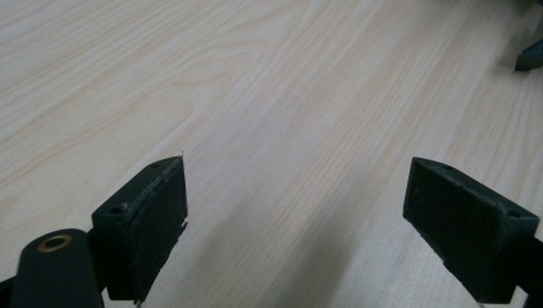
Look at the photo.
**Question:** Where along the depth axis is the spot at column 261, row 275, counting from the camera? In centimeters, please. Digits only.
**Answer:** 11.7

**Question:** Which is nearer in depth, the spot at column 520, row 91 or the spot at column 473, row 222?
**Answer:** spot at column 473, row 222

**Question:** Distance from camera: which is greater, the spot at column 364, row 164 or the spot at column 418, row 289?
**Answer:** spot at column 364, row 164

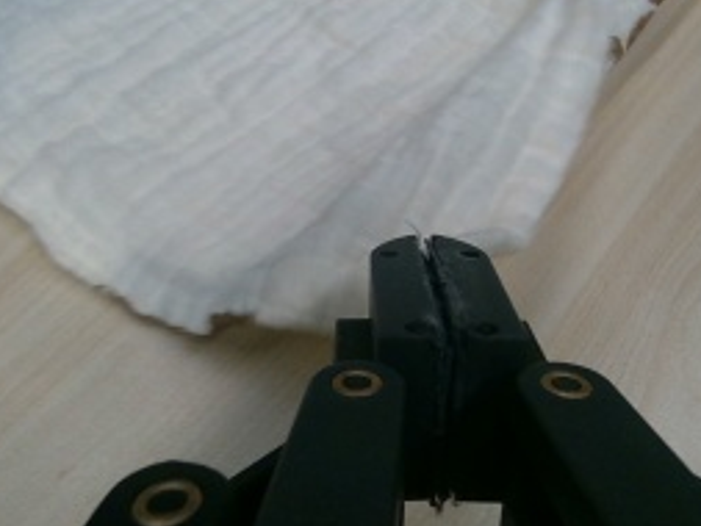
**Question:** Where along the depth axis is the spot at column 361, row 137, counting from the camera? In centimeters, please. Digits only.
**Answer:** 17.6

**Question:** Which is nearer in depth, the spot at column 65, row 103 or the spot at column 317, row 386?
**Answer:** spot at column 317, row 386

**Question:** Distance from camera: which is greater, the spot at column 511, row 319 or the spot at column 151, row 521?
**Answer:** spot at column 511, row 319

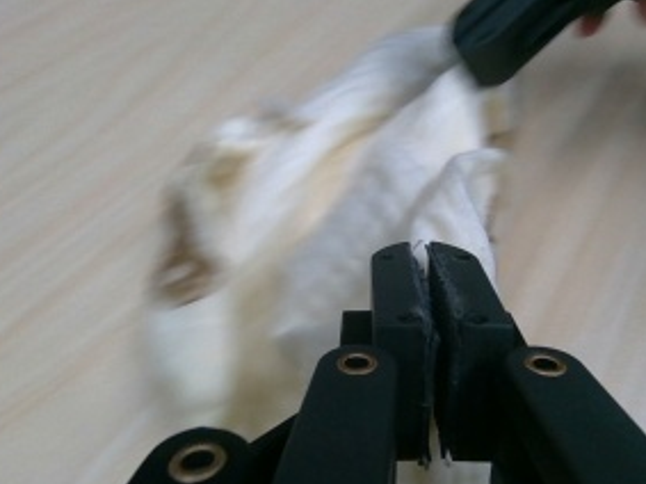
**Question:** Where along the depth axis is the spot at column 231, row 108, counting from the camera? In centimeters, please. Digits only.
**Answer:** 25.1

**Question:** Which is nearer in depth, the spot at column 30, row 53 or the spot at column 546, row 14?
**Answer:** spot at column 546, row 14

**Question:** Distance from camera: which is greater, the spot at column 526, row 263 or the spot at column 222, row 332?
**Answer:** spot at column 526, row 263

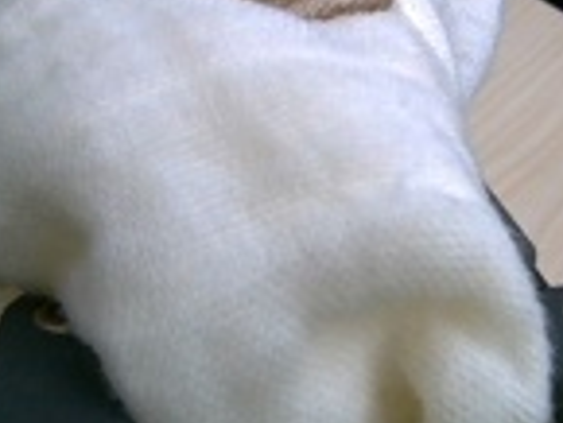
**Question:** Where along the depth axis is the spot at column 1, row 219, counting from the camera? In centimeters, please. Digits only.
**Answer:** 8.1

